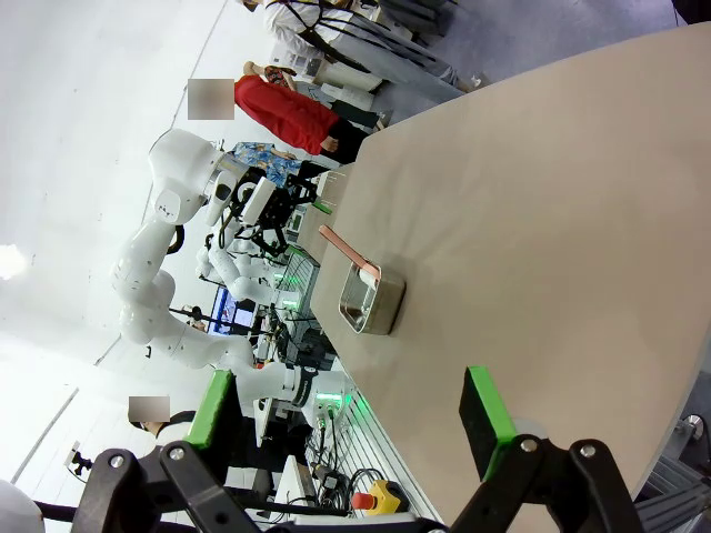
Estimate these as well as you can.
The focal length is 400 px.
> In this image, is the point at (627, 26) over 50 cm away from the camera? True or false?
True
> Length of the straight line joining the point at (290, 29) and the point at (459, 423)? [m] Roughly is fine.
2.32 m
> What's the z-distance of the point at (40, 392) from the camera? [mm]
About 2929 mm from the camera.
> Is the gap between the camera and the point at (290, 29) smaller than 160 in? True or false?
True
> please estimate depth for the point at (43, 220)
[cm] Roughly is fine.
Roughly 377 cm from the viewpoint.
